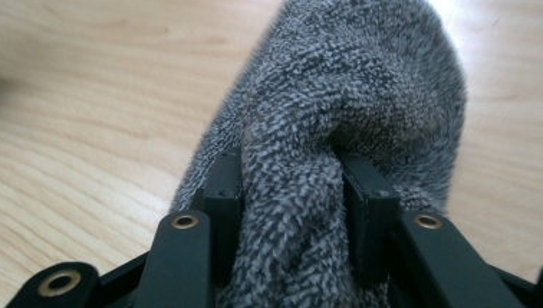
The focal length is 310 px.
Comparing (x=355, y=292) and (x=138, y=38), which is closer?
(x=355, y=292)

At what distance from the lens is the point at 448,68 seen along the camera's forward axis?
4.41 inches

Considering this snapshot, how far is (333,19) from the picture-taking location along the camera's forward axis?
9.6cm

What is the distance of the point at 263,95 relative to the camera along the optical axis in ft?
0.28

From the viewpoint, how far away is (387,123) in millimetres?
92

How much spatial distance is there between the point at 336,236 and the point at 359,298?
0.02 metres

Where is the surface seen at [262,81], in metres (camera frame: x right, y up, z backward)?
(-0.003, 0.021, -0.088)

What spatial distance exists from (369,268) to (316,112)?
40 mm

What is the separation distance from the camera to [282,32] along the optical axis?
99 mm

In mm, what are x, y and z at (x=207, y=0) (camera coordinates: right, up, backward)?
(-54, 129, -260)

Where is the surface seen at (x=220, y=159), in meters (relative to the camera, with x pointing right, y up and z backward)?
(-0.015, -0.001, -0.091)

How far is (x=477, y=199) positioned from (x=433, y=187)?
0.05 meters

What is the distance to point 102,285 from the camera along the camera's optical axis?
0.197 ft

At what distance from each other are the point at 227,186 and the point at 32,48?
0.25 meters

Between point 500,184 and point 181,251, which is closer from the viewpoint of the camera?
point 181,251

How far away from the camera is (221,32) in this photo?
231 millimetres

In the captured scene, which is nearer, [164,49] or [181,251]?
[181,251]

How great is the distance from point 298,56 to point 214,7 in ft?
0.64

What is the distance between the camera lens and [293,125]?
0.08 metres

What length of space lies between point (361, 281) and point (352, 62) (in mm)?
58

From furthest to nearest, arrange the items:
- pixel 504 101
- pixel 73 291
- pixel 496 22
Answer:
pixel 496 22 → pixel 504 101 → pixel 73 291

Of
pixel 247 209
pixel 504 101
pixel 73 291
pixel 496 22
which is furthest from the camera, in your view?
pixel 496 22

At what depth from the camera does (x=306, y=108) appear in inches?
3.20
